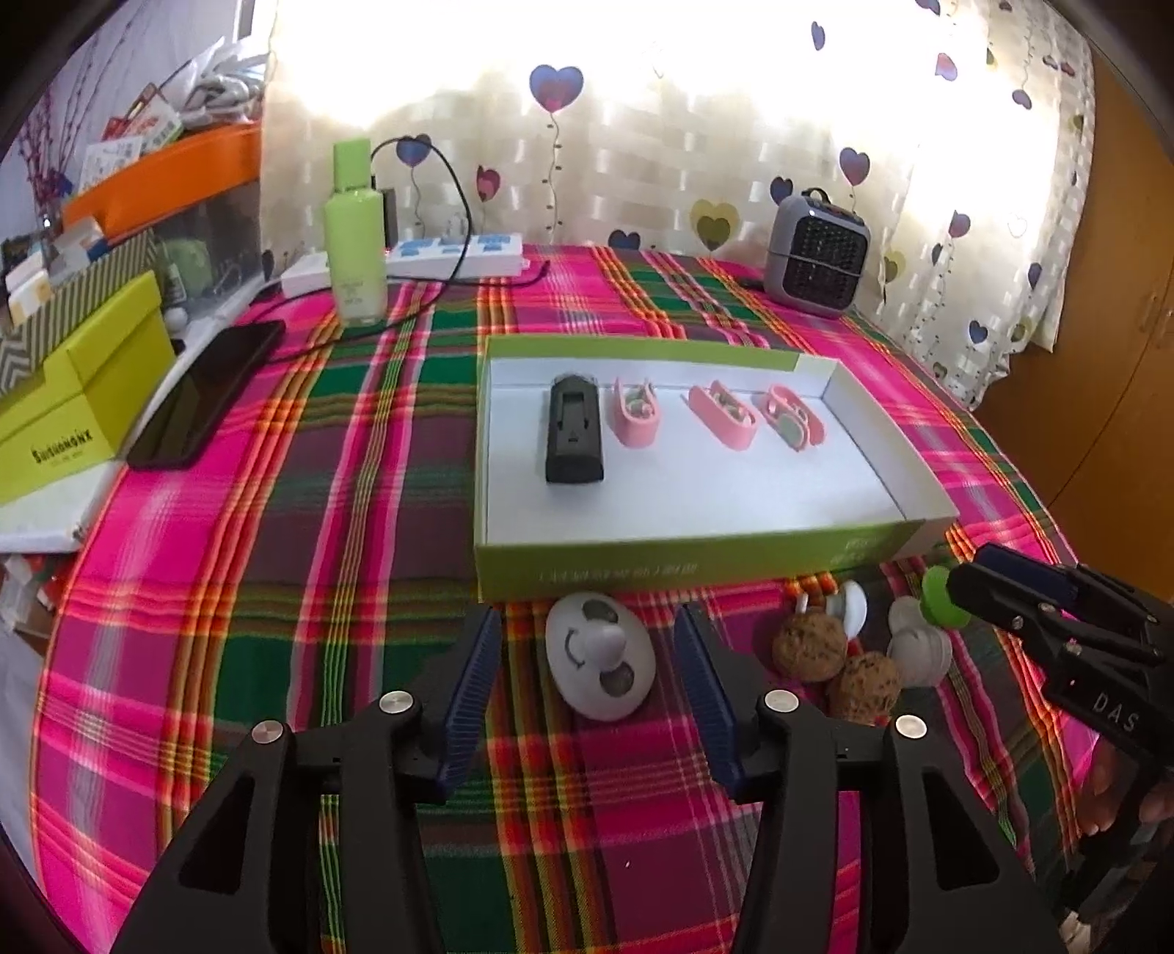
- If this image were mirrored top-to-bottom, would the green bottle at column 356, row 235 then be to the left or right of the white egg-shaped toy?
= left
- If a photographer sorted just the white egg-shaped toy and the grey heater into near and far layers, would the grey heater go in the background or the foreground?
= the background
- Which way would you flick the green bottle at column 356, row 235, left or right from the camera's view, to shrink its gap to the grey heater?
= right
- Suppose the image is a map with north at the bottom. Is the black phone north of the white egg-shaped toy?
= no
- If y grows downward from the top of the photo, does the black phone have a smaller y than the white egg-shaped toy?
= yes
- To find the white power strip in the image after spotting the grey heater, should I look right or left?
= left
